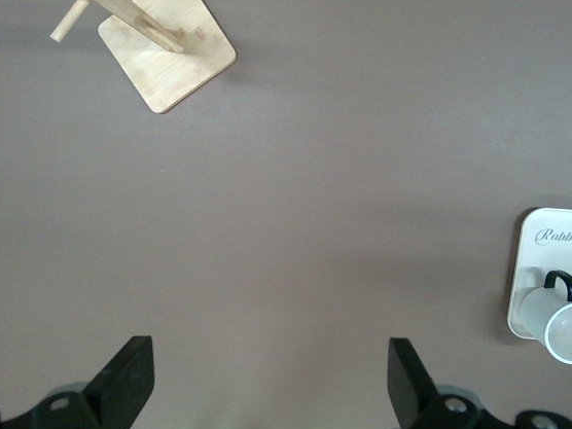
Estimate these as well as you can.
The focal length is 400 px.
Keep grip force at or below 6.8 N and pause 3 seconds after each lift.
Prompt: Estimate depth: the tray located at 569,242. Reply in plain English.
Response: 63.0 cm from the camera.

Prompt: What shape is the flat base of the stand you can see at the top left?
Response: A square with rounded corners

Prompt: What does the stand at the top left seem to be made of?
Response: It seems to be made of light-coloured wood.

Prompt: What is the distance between the camera and the point at 143,131? Reply in plain English.
Response: Around 64.2 cm.

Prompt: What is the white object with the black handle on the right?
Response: It is a mug.

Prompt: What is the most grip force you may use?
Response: 6.8 N

